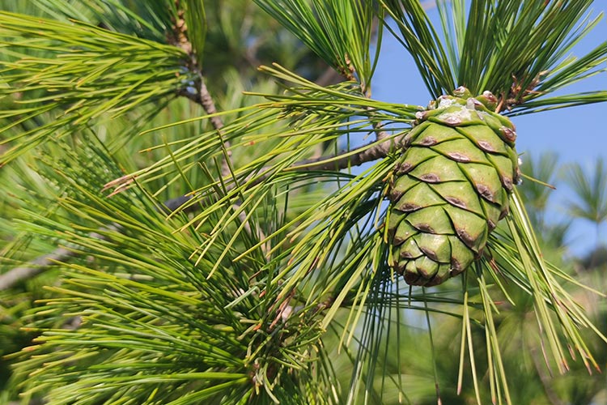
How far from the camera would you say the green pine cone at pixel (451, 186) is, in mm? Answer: ~526 millimeters
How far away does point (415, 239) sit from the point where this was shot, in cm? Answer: ~52.5 centimeters
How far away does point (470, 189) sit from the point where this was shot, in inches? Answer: ~20.7 inches
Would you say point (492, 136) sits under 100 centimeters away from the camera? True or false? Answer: True
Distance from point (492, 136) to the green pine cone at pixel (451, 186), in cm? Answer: ~4.1 centimeters
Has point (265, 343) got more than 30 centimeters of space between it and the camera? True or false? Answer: True
